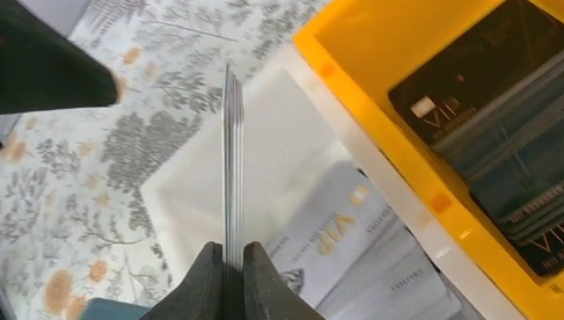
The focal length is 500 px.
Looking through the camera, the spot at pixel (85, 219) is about 17.4 in away.
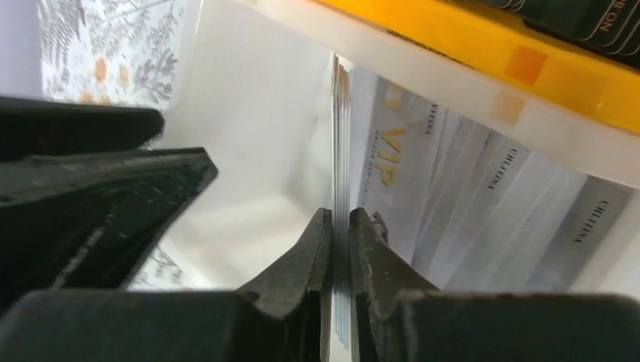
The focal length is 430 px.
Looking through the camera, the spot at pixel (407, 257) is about 7.3 in away.
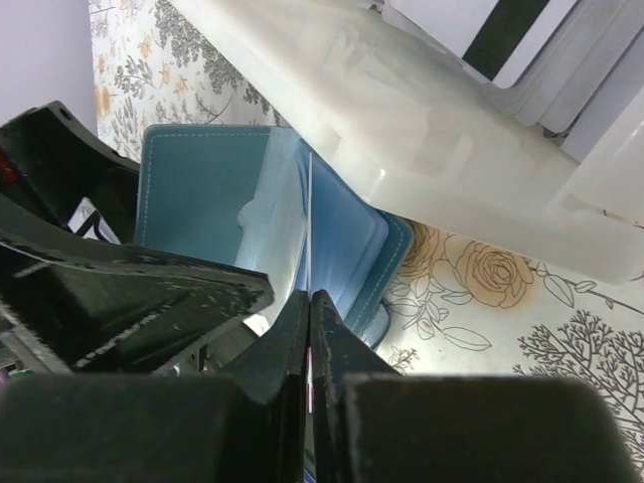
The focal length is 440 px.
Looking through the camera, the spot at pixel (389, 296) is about 7.7 in away.
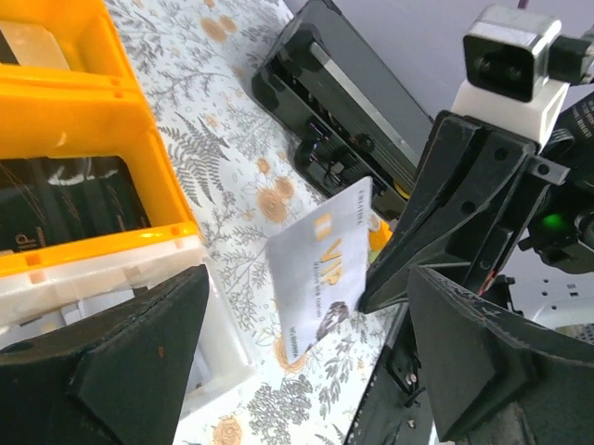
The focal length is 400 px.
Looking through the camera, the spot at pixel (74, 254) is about 9.2 in away.
